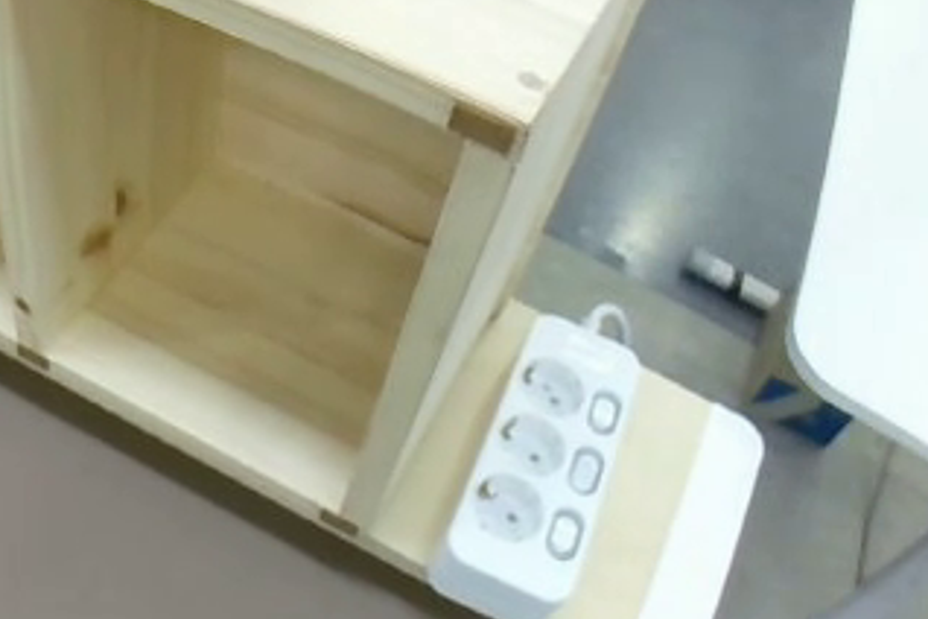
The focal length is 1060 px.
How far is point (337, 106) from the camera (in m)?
0.57
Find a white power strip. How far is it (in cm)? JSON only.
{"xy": [544, 465], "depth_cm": 54.3}
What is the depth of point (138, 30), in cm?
47.3
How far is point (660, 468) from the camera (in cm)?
60.1
